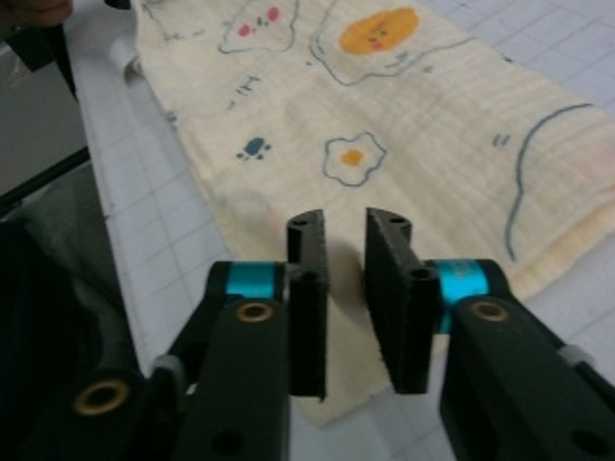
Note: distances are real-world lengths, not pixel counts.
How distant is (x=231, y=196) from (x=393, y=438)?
11.6 centimetres

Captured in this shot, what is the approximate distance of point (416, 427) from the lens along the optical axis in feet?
0.389

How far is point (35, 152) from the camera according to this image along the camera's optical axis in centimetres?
149.8

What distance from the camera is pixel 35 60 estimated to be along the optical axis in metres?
1.855

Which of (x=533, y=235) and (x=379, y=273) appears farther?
(x=533, y=235)

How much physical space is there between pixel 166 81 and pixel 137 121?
30mm

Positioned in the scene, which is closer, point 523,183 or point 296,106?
point 523,183

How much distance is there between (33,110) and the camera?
169.3 centimetres

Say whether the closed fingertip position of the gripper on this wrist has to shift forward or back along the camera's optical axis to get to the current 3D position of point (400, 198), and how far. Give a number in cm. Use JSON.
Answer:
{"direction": "forward", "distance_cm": 4.8}

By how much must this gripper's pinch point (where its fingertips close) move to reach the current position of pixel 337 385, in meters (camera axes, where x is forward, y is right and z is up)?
(0.013, 0.002, -0.040)

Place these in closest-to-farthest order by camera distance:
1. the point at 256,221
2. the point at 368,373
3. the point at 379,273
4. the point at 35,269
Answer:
the point at 379,273 → the point at 368,373 → the point at 256,221 → the point at 35,269

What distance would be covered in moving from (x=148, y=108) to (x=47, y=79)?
1.976 m

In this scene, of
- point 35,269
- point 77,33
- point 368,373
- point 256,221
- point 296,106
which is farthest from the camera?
point 77,33

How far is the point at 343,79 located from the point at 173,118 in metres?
0.097

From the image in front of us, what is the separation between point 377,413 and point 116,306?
0.243 meters

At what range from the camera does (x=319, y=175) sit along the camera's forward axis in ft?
0.580

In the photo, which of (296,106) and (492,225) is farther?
(296,106)

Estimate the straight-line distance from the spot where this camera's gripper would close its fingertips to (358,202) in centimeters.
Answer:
5.6

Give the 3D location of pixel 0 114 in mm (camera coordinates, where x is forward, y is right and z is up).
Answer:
(1767, -1321, 502)

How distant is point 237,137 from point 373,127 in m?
0.068

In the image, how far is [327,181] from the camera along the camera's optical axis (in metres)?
0.174

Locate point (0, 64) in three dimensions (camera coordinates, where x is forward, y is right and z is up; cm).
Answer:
(209.4, -156.7, 85.1)

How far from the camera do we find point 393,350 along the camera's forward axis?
3.23 inches

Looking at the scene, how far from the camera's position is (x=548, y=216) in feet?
0.437

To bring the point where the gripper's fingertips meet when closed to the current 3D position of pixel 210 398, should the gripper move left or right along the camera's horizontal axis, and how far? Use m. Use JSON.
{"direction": "left", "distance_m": 0.019}

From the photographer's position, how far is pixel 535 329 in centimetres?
6.2

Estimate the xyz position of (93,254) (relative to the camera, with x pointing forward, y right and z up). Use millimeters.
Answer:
(323, -168, -19)
